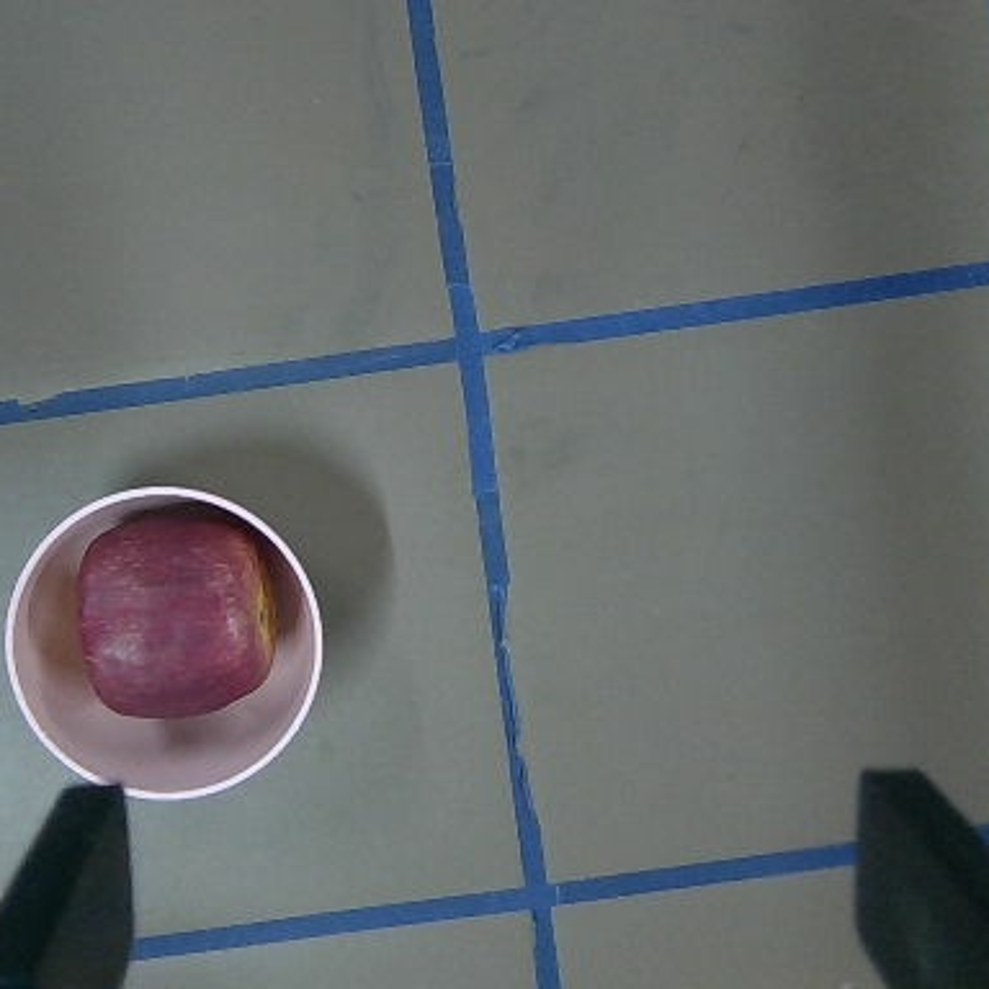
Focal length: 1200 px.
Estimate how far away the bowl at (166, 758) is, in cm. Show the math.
Actual size ≈ 12.5 cm
Edge pixels: (6, 643), (320, 643)
Apparent size = 320 − 6 = 314 px
Distance = focal length × actual size ÷ apparent size = 1200 × 12.5 ÷ 314 = 47.8 cm
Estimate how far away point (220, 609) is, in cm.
46.2
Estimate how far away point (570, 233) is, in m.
0.50
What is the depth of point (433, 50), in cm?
49.2
